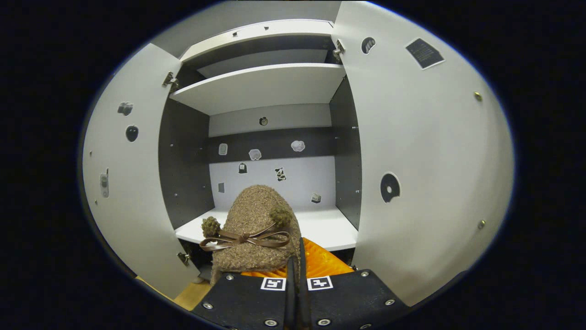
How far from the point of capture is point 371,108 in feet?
0.672

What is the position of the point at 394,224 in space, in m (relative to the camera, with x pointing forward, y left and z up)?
(0.162, -0.148, -0.094)

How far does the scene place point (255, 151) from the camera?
517 millimetres

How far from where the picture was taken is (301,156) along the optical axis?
0.522m

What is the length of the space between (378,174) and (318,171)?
0.318m

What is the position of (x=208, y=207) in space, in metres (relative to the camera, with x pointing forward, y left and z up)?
(0.488, 0.339, -0.177)

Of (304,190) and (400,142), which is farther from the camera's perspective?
(304,190)

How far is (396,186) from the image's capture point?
0.170 meters

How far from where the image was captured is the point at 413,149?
0.134 m

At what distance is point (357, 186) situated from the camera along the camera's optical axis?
1.136 feet

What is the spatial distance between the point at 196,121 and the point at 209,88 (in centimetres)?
18.7

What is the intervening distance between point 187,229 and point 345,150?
0.539 metres

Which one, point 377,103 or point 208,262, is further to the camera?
point 208,262

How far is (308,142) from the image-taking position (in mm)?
519

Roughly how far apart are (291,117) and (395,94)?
409 millimetres

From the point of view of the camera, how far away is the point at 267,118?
50.7 cm

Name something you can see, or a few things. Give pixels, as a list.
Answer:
- fuzzy brown bow-tied slipper (256,229)

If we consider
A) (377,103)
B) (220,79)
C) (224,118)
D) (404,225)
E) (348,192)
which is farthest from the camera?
(224,118)
